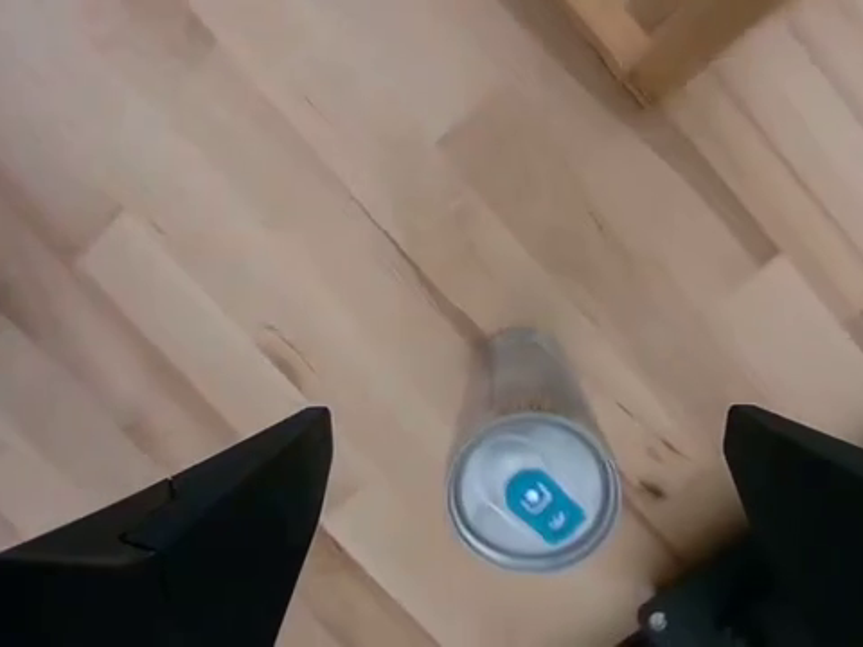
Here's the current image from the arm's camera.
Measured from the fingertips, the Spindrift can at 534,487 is 6.6 cm away.
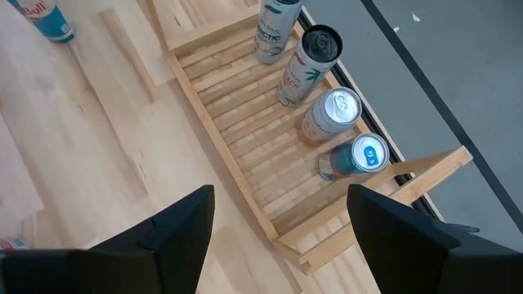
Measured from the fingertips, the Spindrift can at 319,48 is 28.4 cm away.
